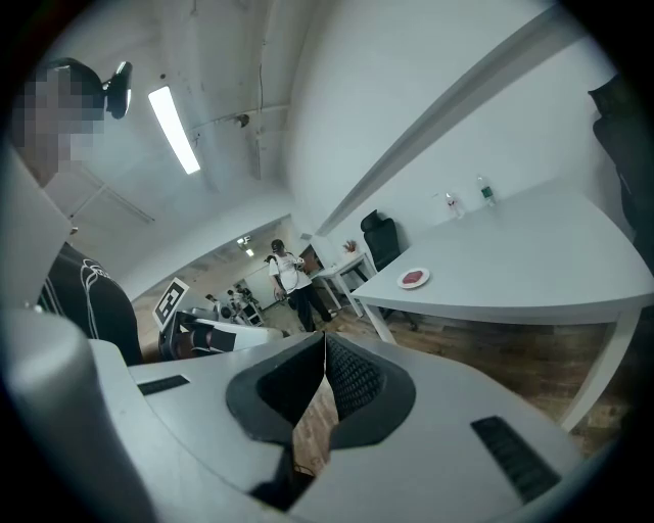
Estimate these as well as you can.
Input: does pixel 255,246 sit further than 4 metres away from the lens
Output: Yes
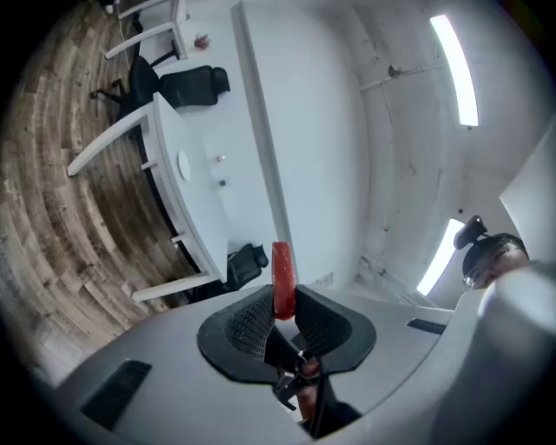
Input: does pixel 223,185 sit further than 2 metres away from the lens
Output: No
